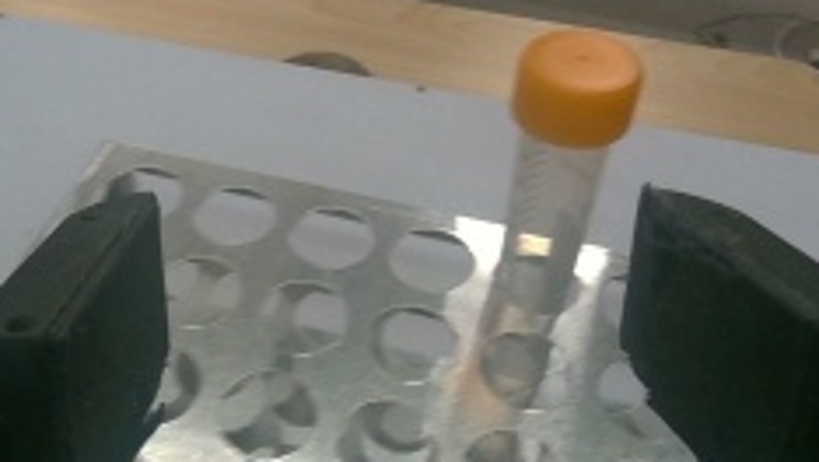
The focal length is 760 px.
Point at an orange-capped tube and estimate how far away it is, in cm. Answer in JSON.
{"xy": [575, 85], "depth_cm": 12.4}
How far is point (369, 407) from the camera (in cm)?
14.4
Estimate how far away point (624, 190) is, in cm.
29.0
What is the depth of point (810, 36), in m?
1.63
